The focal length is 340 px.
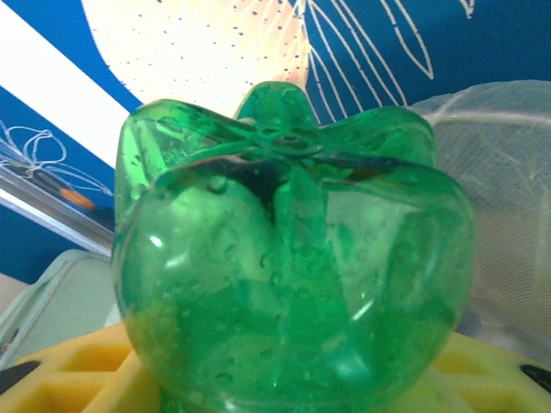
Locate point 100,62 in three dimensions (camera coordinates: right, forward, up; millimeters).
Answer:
(-143, 277, 119)

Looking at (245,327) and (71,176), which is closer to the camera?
(245,327)

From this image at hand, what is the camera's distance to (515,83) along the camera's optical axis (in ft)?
0.479

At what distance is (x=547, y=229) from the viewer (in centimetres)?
17.7

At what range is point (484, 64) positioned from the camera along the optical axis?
18.6 centimetres

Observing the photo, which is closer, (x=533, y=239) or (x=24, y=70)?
(x=533, y=239)

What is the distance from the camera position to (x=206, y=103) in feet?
0.918

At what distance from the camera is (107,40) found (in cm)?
25.4

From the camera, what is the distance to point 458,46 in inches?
7.19

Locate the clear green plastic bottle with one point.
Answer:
(293, 259)

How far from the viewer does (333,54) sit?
0.209 m

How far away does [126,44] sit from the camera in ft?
0.824

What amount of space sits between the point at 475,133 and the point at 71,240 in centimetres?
69.1

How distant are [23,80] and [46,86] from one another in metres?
0.025

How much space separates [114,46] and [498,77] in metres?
0.263

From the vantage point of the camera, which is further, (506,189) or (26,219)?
(26,219)

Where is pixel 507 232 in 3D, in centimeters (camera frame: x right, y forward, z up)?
(14.4, 20.7, -1.6)

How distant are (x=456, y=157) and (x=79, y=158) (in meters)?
0.435
